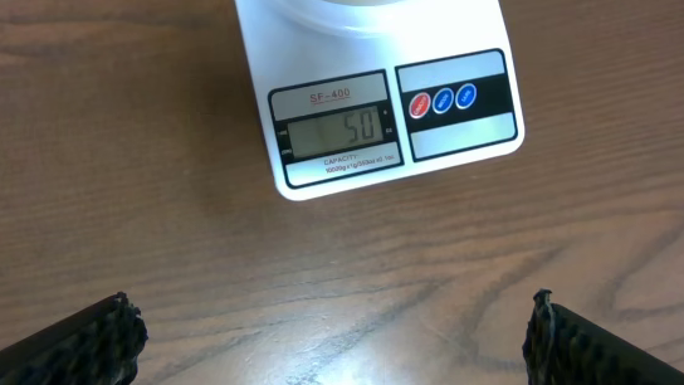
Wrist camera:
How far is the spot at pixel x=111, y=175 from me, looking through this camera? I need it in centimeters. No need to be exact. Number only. 23
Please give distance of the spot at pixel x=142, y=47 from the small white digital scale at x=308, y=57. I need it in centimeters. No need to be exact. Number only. 10
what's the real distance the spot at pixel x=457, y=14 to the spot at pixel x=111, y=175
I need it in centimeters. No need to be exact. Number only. 22
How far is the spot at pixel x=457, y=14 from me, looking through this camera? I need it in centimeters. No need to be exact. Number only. 23
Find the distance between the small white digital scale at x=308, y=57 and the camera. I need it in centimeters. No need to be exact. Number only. 22
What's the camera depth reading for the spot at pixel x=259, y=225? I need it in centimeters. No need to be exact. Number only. 24
